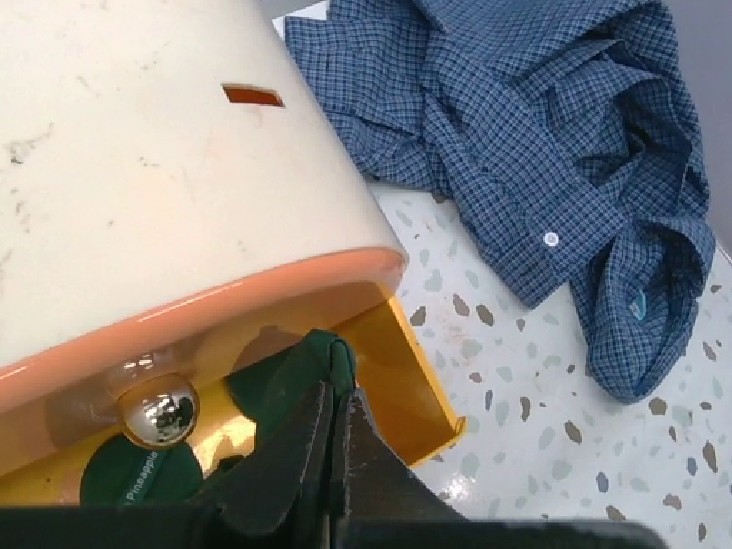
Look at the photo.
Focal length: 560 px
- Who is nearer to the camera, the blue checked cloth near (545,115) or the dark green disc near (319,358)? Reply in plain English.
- The dark green disc, I think.
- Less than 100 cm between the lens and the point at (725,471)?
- Yes.
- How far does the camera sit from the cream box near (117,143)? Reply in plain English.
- Roughly 14.0 cm.
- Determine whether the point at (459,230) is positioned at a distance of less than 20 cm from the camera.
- No.
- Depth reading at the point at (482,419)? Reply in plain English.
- 42.6 cm, roughly.
